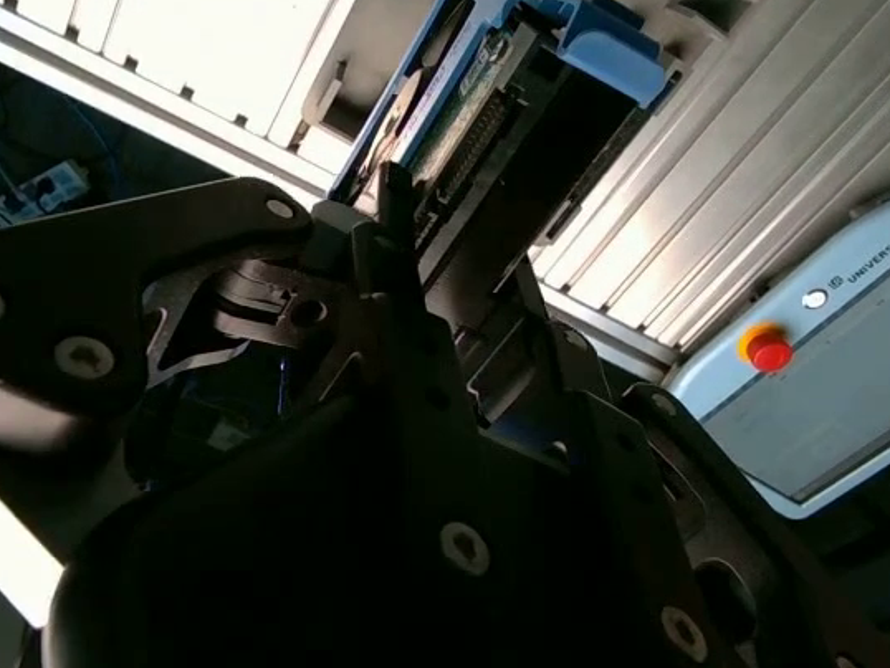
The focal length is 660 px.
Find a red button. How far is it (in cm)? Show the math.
Location: (770, 353)
Edges: (755, 336), (785, 366)
Span in the image = √((785 - 755)² + (366 - 336)²) = 42 px
True span ≈ 3.1 cm
Distance from the camera = focal length · true span / span in the image = 660 · 3.1 / 42 = 48.7 cm
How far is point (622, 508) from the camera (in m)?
0.082
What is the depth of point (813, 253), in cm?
47.1
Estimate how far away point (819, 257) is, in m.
0.466
